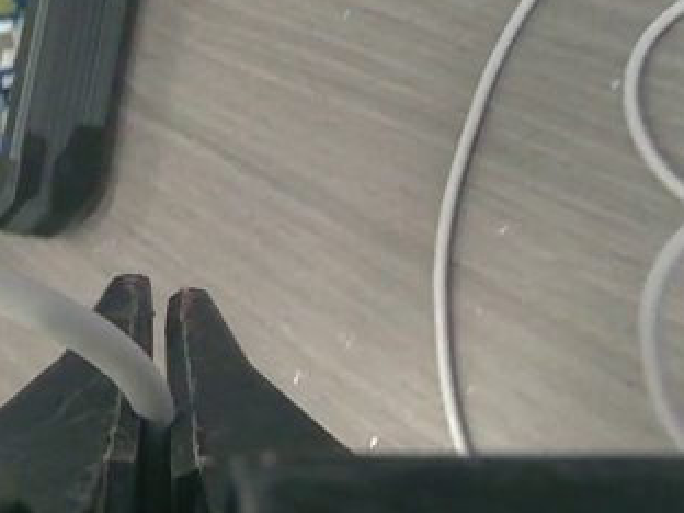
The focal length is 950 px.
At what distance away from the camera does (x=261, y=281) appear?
0.342 metres

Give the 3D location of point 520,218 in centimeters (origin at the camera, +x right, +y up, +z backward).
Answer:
(5.2, 1.2, -29.9)

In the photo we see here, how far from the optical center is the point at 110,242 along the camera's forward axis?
1.245 ft

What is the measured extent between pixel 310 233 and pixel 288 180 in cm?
2.2

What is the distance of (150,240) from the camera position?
1.211 ft

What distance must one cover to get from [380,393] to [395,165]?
75mm

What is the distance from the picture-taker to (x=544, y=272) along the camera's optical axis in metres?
0.294

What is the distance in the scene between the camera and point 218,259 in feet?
1.155

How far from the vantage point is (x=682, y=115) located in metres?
0.281

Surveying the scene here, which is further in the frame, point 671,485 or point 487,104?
point 487,104

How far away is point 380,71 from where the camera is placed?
12.94 inches

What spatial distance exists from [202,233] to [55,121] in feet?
0.234

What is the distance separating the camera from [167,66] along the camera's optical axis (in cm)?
37.5

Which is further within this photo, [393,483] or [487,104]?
[487,104]

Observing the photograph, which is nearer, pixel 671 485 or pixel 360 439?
pixel 671 485

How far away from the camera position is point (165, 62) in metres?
0.376

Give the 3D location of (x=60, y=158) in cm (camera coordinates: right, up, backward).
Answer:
(-10.9, 3.8, -35.5)

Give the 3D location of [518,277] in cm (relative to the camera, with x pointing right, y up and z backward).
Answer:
(5.1, -0.6, -29.8)

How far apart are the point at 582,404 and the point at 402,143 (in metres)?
0.099

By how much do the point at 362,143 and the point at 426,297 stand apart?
0.057 metres
